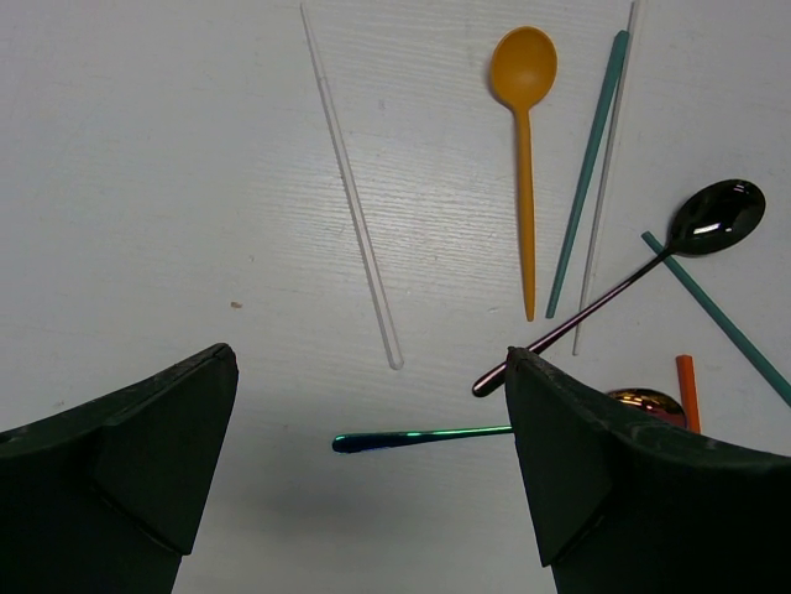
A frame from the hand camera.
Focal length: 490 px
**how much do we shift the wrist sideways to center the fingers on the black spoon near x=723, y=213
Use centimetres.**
Around 20.6 centimeters right.

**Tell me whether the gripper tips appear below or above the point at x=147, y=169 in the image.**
The gripper tips appear below the point at x=147, y=169 in the image.

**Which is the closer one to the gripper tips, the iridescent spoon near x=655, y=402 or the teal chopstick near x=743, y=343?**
Pretty sure it's the iridescent spoon.

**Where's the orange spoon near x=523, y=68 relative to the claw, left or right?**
right

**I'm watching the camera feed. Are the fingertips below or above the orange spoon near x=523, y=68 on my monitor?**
The fingertips appear below the orange spoon near x=523, y=68 in the picture.

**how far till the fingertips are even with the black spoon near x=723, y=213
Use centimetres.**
14.2 centimeters along the approach axis.

